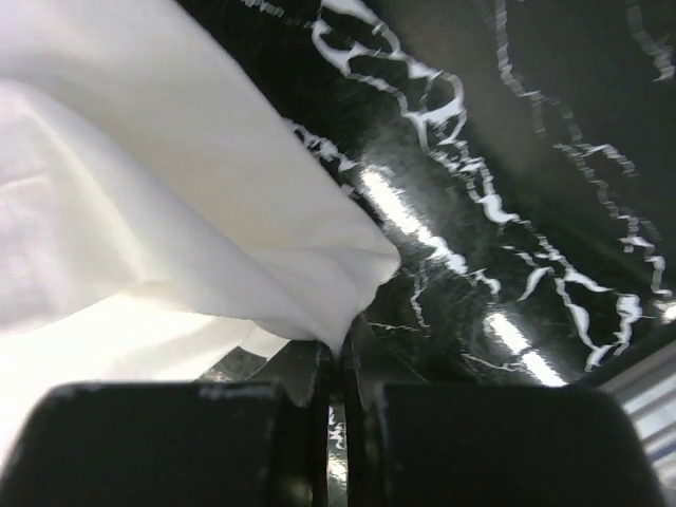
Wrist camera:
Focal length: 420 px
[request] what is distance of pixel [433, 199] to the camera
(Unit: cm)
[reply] I'd say 20.4 centimetres.
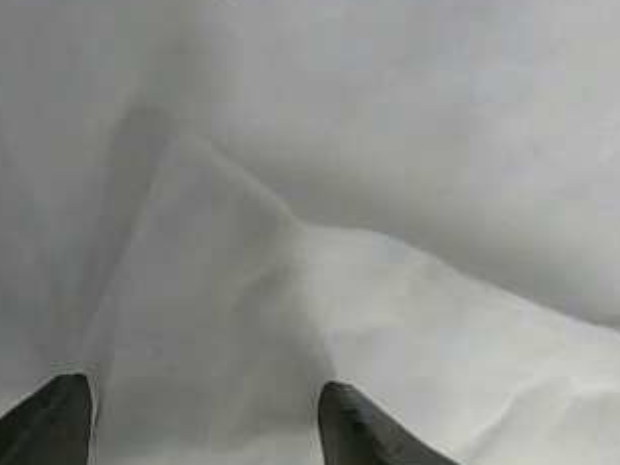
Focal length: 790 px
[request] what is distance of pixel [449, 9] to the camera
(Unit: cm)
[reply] I'd say 15.3 centimetres.
